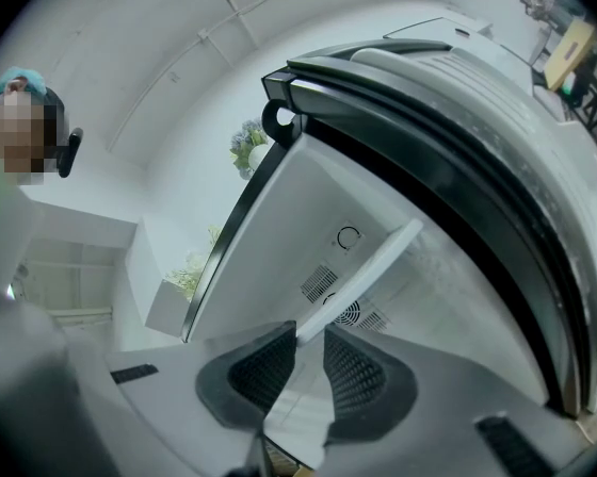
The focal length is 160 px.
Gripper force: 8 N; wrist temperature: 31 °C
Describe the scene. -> A gripper with dark textured fingertips points into an open, white-lined compartment that looks like the inside of a fridge or freezer, with vents and a pale panel inside. A person with a blurred-out face is at the left, and some plants stand near a white wall. The view is tilted and curved by a wide-angle lens.
From the camera, how far is the spot at pixel 222,133? In m, please. Return JSON. -> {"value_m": 0.878}
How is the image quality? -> Brightly lit, slightly soft, with fisheye distortion
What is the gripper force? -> The gripper force is 8 N.
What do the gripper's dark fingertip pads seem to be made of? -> Textured black rubber
Of the vent grille seen at 322,283 and the spot at pixel 276,108, which one is farther from the camera? Return JSON. -> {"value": "vent grille seen at 322,283"}
